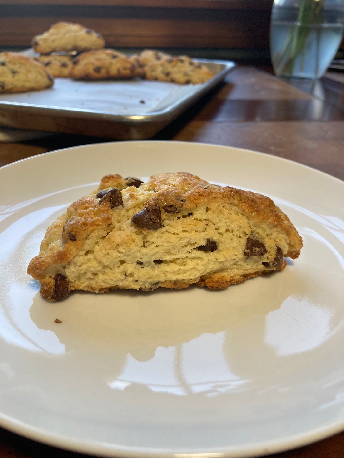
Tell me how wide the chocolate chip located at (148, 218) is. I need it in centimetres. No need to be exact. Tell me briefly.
Just about 1 cm.
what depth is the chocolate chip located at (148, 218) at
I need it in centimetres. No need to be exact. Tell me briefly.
Depth: 19 cm.
